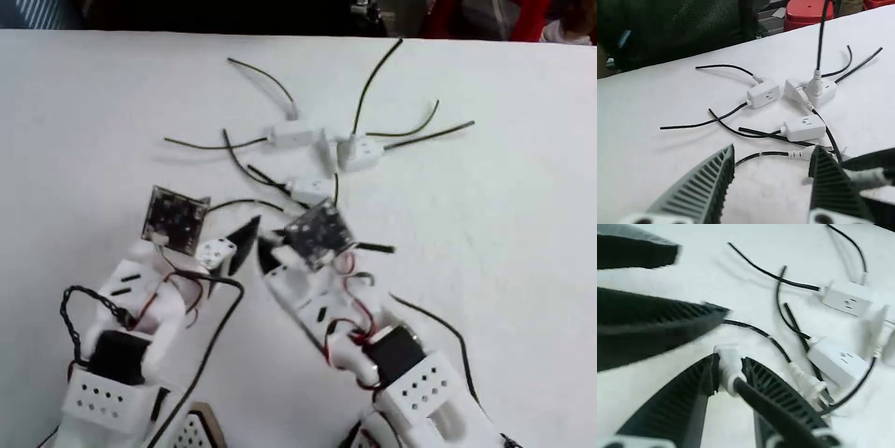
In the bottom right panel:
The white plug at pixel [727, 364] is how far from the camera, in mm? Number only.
128
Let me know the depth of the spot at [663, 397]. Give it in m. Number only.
0.100
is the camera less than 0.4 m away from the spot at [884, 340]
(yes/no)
yes
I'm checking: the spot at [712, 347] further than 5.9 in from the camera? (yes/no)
yes
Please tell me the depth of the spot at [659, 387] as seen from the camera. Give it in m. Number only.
0.249
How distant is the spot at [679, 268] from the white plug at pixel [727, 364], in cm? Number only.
25.4
